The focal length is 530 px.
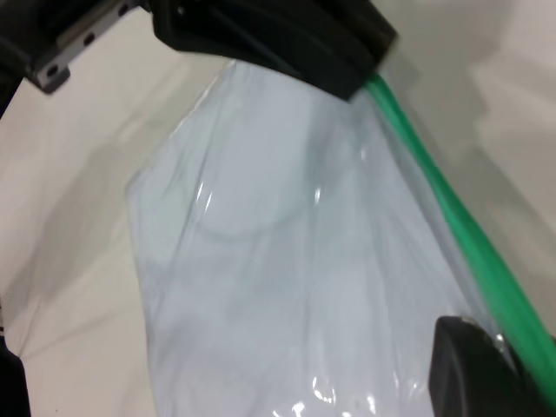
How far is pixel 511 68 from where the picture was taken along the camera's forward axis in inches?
7.53

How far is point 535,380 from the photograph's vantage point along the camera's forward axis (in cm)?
11.0

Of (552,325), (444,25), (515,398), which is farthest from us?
(444,25)

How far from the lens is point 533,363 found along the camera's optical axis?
4.34 inches

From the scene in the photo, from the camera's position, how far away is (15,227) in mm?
508

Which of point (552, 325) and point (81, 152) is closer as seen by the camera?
point (552, 325)

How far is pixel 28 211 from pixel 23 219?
0.033 feet

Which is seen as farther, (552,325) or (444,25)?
(444,25)

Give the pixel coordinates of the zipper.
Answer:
(460, 226)

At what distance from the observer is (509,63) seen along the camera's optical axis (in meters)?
0.193

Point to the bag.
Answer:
[287, 261]

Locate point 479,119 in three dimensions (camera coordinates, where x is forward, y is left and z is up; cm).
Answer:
(19.5, -7.5, 3.4)

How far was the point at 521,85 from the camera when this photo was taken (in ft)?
0.612

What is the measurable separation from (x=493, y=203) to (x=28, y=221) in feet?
1.411

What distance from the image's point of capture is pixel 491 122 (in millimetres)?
191

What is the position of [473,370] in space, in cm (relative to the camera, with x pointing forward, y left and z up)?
(9.8, -3.7, -2.9)

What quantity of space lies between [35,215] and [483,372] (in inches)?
18.16

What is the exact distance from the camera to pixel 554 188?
16.8 centimetres
